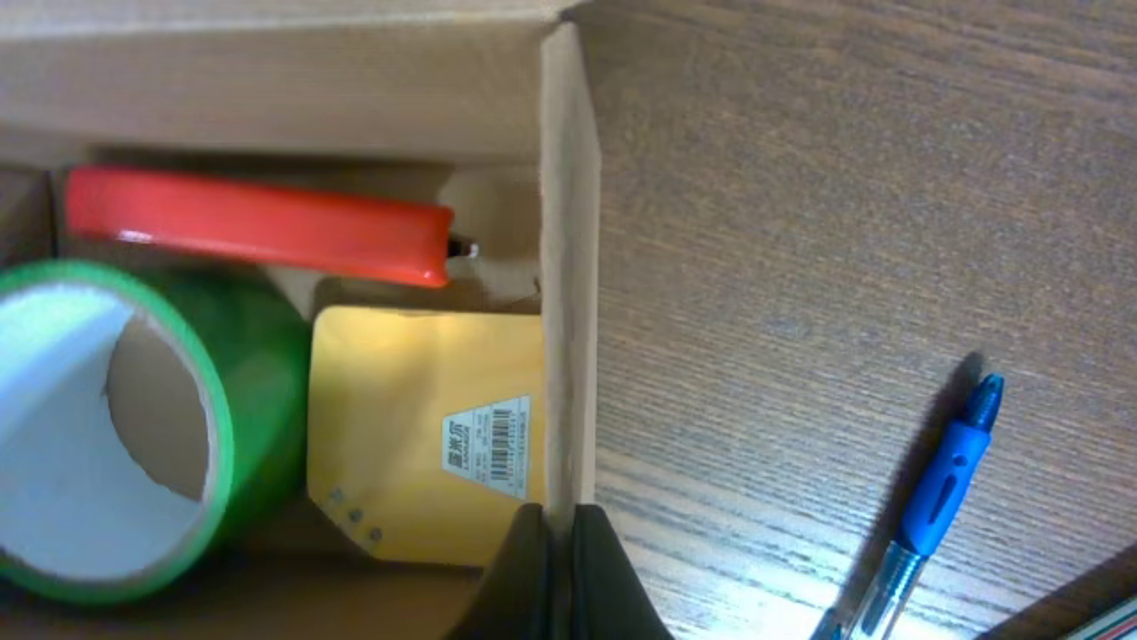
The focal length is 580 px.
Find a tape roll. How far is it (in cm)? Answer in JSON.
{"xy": [155, 365], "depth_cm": 19.1}
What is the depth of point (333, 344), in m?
0.174
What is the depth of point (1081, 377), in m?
0.171
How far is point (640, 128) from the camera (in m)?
0.177
